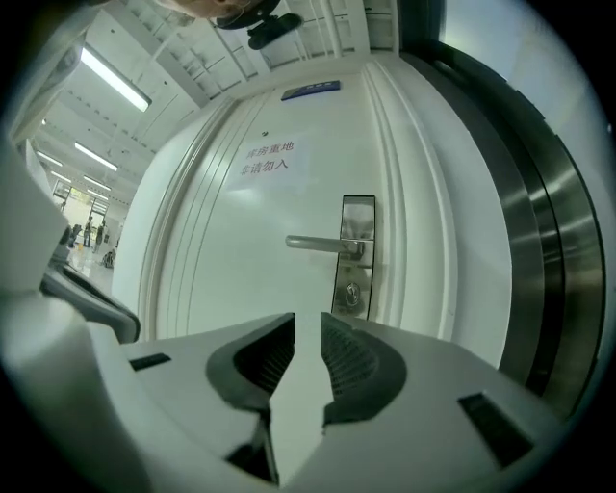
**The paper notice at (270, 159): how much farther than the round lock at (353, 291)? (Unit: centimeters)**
approx. 16.3 cm

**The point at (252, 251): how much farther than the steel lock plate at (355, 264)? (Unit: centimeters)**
approx. 8.3 cm

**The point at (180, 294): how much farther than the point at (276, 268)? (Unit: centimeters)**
approx. 9.0 cm

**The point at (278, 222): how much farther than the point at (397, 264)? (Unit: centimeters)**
approx. 12.2 cm

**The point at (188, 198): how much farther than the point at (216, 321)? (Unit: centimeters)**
approx. 18.9 cm

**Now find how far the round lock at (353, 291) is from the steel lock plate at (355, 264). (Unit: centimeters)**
approx. 5.3 cm

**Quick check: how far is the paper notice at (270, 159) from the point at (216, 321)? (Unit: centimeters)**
approx. 52.6 cm

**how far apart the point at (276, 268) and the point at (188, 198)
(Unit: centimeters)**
approx. 58.0 cm

